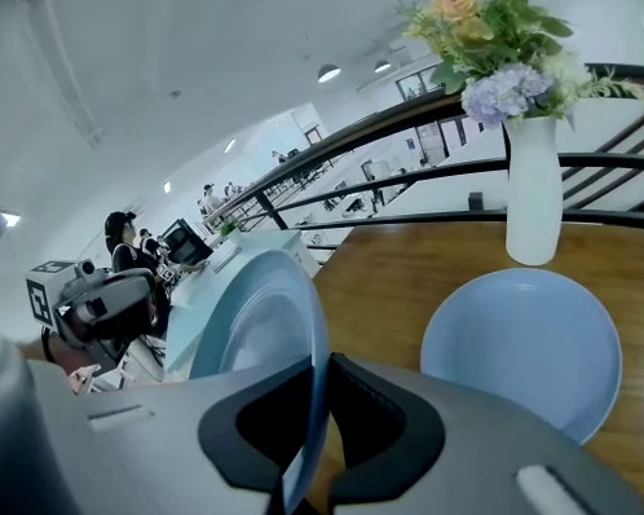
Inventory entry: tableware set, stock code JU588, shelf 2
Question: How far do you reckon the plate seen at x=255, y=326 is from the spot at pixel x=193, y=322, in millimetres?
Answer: 792 mm

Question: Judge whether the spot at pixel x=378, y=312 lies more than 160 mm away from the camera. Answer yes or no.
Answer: yes

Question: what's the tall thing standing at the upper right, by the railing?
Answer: It's a white vase with flowers in it.

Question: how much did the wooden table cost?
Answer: Can't tell the table's price from a photo.

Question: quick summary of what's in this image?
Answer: A gripper holds a pale blue plate over a wooden table with another plate and a white vase of flowers, with a railing and a bright office-like space behind.

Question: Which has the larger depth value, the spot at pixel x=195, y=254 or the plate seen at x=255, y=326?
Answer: the spot at pixel x=195, y=254

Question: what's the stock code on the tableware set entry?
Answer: JU588

